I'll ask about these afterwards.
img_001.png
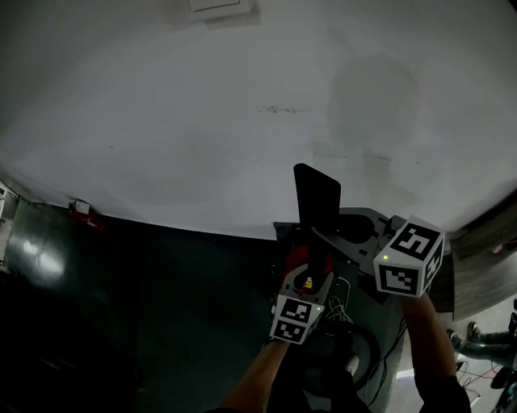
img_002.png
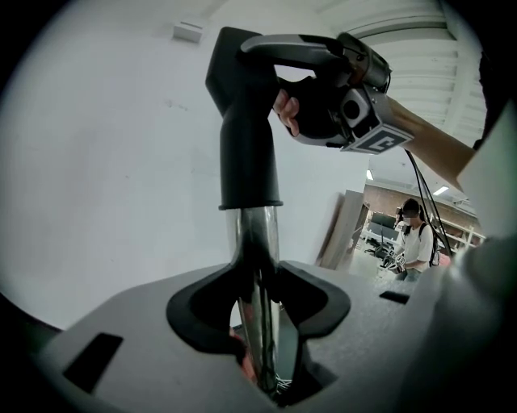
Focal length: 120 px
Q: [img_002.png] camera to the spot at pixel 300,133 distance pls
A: approx. 4.8 in
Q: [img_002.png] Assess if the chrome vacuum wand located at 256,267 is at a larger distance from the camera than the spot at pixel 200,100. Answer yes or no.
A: no
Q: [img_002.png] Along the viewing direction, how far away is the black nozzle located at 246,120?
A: approx. 3.2 in
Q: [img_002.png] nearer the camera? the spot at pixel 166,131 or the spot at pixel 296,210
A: the spot at pixel 166,131
